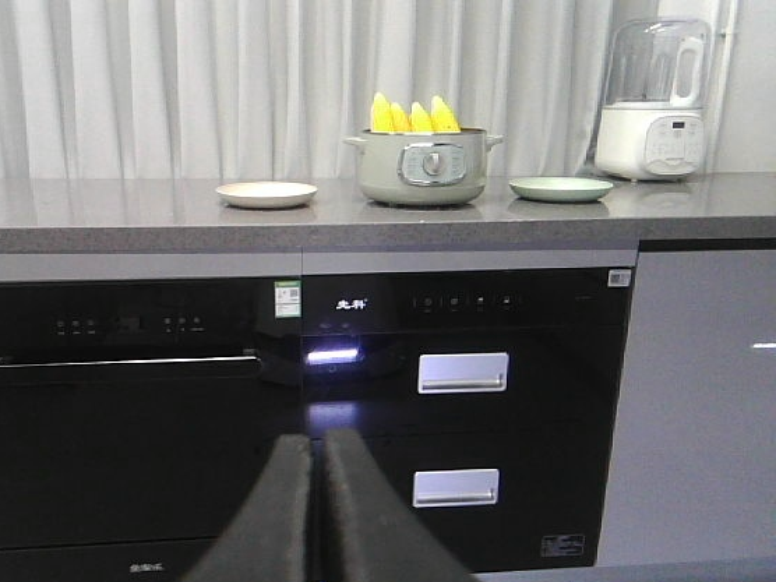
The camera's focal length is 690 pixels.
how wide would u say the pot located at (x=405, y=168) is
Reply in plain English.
0.12 m wide.
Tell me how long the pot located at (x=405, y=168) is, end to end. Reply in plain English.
Estimated 0.23 m.
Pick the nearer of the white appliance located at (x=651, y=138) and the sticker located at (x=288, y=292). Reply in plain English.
Going with the sticker.
